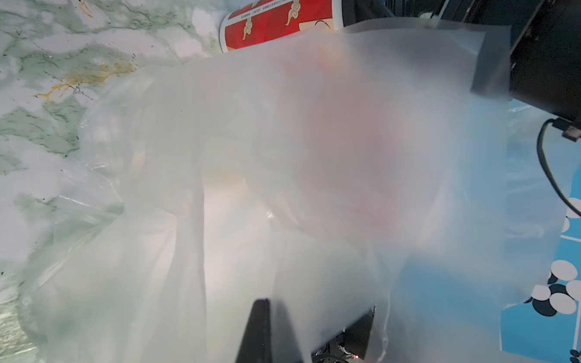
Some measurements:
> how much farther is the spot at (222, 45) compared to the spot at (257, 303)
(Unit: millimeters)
About 213 millimetres
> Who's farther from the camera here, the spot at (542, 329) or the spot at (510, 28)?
The spot at (542, 329)
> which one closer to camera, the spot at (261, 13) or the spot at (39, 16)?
The spot at (39, 16)
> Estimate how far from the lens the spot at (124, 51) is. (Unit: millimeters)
About 235 millimetres
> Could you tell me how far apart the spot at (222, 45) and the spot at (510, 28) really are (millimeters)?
About 255 millimetres
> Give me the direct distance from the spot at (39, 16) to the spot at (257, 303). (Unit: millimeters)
About 248 millimetres
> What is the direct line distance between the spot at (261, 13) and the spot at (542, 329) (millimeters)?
About 781 millimetres
